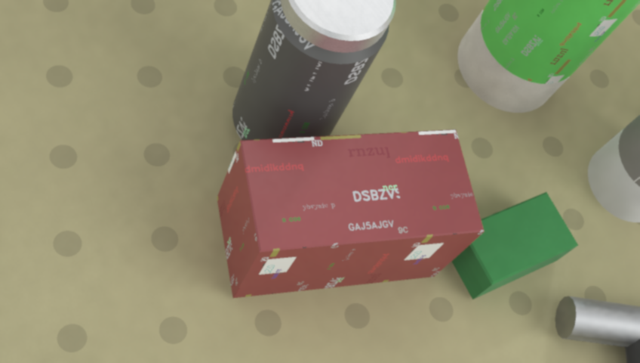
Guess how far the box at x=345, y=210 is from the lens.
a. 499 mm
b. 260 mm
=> a. 499 mm
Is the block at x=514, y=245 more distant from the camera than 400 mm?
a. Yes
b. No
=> a. Yes
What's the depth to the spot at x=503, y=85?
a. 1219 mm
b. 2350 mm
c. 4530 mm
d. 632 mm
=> d. 632 mm
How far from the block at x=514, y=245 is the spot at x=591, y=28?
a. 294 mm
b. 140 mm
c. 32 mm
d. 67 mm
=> b. 140 mm
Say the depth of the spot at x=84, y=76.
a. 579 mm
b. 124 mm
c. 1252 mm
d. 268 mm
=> a. 579 mm
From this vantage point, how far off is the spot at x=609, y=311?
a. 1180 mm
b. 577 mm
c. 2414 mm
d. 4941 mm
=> b. 577 mm
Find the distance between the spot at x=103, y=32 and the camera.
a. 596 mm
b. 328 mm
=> a. 596 mm
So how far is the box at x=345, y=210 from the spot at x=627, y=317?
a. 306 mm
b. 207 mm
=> b. 207 mm
